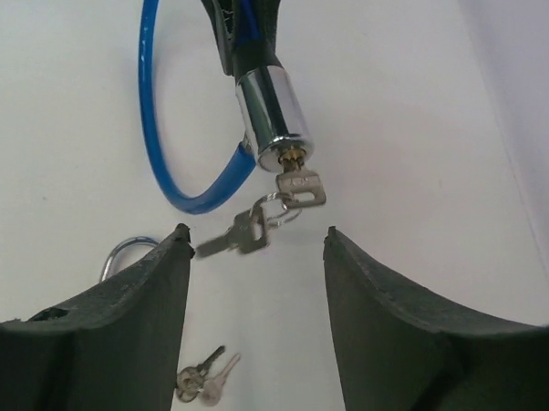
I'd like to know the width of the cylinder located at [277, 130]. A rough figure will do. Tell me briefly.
Roughly 1 inch.

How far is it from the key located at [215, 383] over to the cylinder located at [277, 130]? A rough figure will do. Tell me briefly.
approx 9 inches

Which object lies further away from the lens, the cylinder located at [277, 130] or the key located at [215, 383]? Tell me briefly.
The key, by depth.

